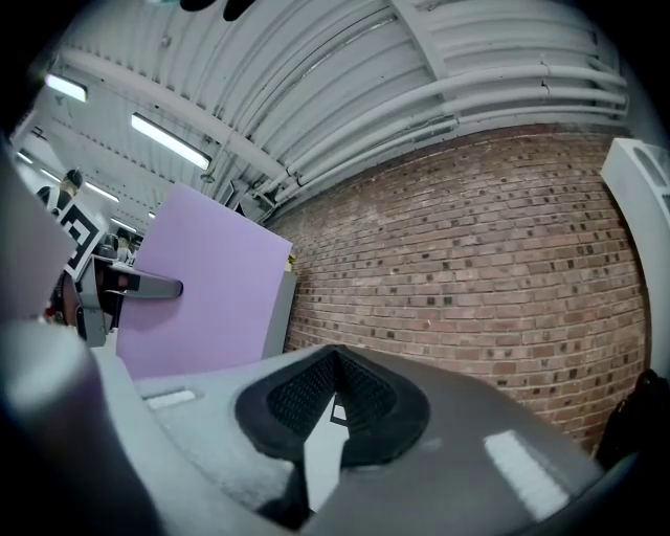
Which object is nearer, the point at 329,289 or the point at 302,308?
the point at 329,289

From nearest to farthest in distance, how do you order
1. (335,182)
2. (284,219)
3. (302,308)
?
(302,308) < (335,182) < (284,219)

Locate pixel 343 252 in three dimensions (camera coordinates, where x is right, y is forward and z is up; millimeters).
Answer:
(62, 1181, 103)

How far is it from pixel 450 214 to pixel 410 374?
3.293 ft

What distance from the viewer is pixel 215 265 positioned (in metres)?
0.19

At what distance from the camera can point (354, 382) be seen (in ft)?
0.27

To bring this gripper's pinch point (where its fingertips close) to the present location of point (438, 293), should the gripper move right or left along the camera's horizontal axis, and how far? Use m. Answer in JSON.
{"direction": "right", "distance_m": 0.510}

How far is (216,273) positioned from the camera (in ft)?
0.64

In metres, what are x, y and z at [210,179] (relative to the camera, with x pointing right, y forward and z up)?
(-1.643, 1.611, 1.148)

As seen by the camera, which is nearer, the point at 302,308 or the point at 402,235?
the point at 402,235

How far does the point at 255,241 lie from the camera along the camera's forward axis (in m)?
0.23

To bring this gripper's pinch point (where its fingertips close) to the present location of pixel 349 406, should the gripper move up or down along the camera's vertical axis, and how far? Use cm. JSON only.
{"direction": "down", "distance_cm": 4.0}

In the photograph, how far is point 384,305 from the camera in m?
0.85

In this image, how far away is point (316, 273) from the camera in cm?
129.0

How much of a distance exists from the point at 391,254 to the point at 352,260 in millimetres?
283

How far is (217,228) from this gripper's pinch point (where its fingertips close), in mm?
218

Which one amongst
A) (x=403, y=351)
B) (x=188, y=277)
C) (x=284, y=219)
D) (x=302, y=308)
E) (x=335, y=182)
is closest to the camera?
(x=188, y=277)

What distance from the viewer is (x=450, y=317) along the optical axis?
620 mm

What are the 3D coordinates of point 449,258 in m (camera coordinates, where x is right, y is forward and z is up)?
(0.584, 0.710, 0.044)

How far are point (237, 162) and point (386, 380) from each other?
2722mm

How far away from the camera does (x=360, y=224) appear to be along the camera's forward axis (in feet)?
3.86

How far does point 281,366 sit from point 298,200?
225.8cm

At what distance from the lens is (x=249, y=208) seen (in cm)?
223.0

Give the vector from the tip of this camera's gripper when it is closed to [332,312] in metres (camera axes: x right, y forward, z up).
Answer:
(-0.015, 0.944, -0.260)

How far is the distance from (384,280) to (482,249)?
0.55m

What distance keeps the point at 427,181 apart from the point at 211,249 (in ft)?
4.05
